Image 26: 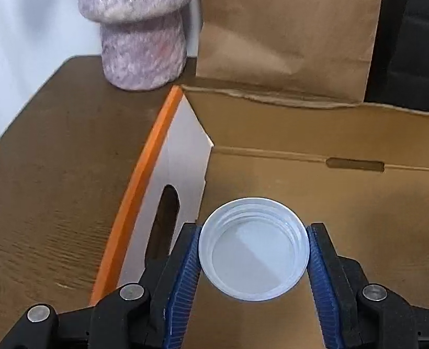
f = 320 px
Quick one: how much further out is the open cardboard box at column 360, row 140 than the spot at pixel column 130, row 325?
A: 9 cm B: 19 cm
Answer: B
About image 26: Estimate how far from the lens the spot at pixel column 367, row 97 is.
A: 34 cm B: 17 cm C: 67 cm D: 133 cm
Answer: A
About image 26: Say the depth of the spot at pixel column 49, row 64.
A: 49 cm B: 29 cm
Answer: A
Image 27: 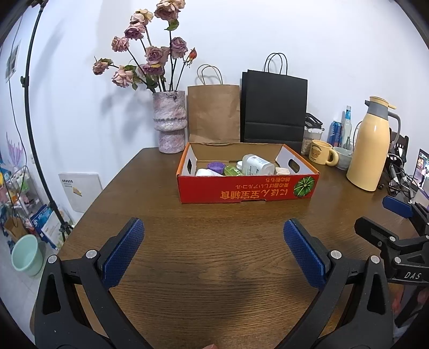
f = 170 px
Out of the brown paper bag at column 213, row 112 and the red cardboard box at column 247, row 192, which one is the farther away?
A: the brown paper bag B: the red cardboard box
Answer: A
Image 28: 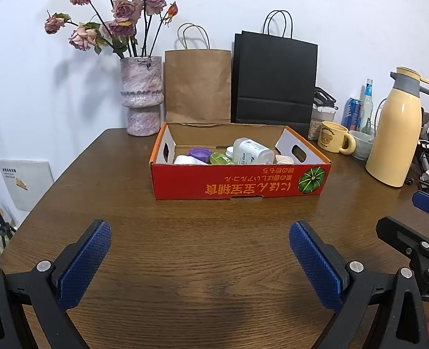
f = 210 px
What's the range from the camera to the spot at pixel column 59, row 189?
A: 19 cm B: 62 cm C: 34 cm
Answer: C
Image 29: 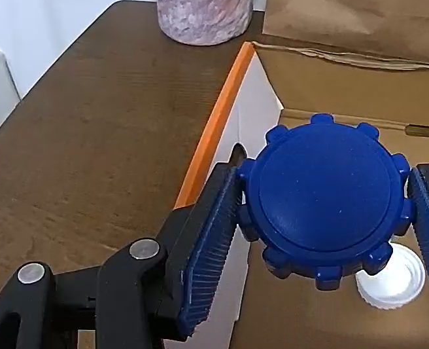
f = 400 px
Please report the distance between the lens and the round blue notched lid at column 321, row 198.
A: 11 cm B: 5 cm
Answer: A
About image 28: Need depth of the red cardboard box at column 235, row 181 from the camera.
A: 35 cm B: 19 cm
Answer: A
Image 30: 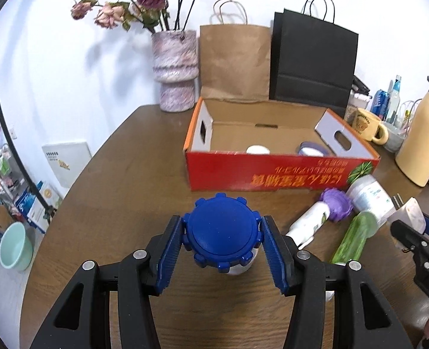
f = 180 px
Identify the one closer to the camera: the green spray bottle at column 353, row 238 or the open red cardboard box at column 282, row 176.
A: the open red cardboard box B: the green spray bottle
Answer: B
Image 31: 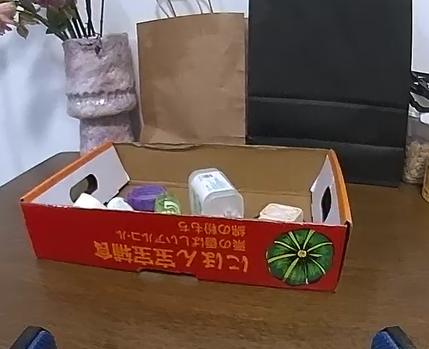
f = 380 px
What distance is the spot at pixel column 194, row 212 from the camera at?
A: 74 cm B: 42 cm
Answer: B
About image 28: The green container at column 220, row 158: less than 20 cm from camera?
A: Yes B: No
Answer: B
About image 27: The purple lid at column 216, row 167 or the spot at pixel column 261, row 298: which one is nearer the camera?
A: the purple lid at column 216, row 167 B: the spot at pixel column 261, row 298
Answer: B
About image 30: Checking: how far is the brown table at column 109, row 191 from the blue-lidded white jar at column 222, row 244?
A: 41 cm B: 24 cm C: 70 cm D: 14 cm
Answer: B
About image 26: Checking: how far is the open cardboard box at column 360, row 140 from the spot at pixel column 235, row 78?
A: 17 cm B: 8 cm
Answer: A
